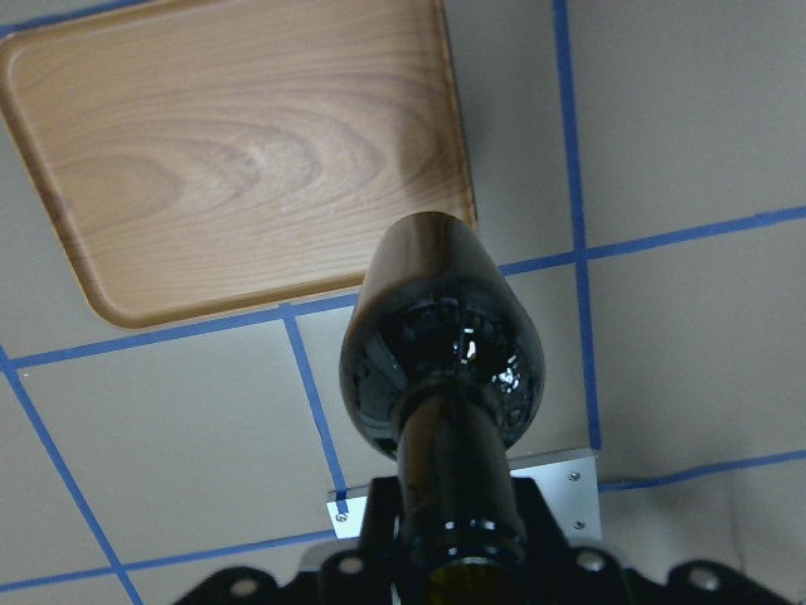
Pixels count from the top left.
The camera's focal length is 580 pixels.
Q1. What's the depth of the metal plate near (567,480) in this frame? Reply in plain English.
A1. About 54.0 cm from the camera.

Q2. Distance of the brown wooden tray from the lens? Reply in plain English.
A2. About 42.2 cm from the camera.

